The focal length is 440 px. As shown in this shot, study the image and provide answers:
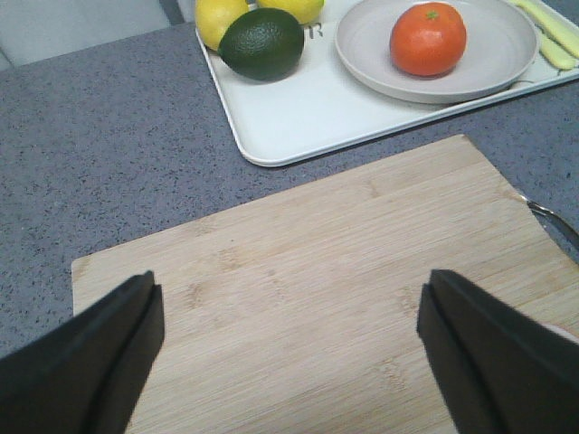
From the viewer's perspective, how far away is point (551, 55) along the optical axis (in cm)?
44.7

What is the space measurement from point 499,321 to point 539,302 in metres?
0.234

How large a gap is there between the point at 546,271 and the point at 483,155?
0.124 metres

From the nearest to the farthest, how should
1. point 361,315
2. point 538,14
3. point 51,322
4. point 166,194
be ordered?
point 361,315 < point 51,322 < point 166,194 < point 538,14

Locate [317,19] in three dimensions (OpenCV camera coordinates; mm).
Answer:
(32, -216, 542)

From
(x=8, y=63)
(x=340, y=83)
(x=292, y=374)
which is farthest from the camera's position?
(x=8, y=63)

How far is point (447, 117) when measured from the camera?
420 mm

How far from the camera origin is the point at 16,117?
0.468 m

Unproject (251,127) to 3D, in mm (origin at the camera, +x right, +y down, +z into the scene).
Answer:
(-38, -66, 426)

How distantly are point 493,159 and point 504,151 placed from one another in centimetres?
1.5

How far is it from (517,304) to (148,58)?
451 mm

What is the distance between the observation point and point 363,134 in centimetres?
40.8

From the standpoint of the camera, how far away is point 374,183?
0.354 meters

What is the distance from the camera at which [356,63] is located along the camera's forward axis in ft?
1.566

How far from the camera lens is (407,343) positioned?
27.2 cm

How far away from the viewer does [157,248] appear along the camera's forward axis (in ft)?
1.080

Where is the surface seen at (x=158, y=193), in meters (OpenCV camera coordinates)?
(-0.114, -0.003, 0.385)

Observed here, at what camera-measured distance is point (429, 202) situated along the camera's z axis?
1.113ft

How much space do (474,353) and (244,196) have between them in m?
0.294

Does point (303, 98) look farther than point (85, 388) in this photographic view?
Yes

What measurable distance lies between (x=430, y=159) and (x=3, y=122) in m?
0.426

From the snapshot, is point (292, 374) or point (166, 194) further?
point (166, 194)

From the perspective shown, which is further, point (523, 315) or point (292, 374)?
point (292, 374)
